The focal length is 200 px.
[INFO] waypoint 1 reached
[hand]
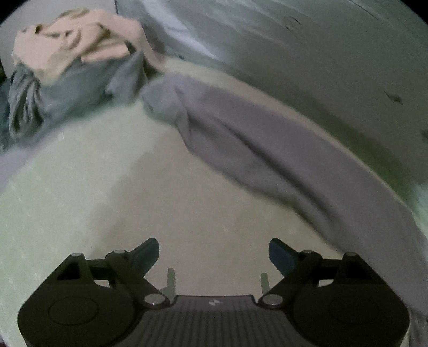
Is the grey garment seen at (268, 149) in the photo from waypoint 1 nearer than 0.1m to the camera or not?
no
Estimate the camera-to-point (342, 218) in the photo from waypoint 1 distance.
0.232m
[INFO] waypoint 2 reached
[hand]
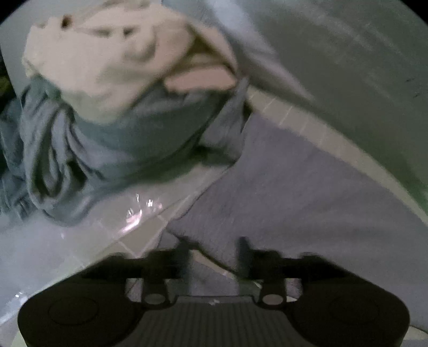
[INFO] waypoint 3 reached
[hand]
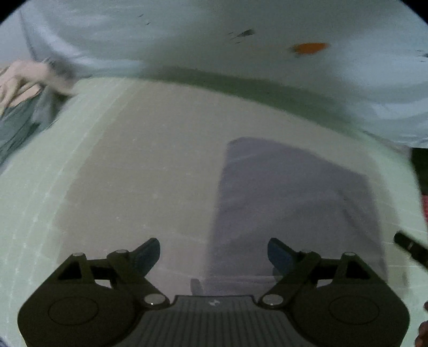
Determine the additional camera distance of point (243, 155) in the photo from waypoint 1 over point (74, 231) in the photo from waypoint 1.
0.088m
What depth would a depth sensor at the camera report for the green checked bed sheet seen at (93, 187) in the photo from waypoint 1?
0.222m
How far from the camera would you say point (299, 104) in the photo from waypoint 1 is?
0.350m
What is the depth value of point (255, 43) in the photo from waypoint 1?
0.289m
